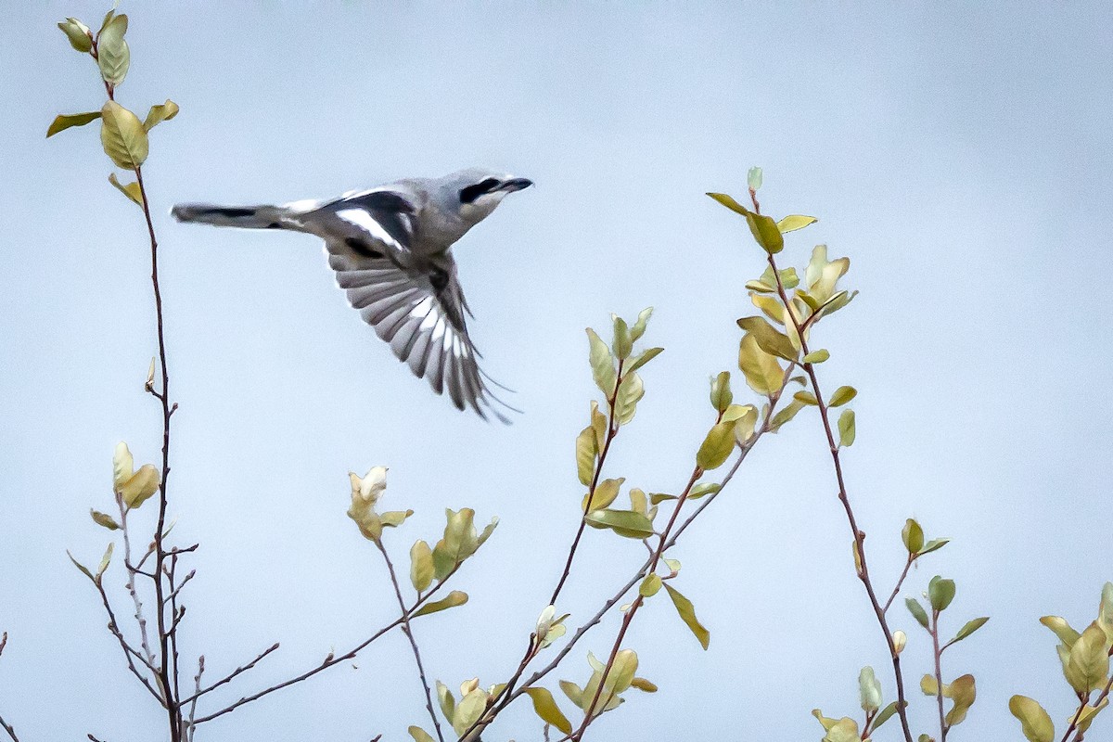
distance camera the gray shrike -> Depth: 1.023 m.
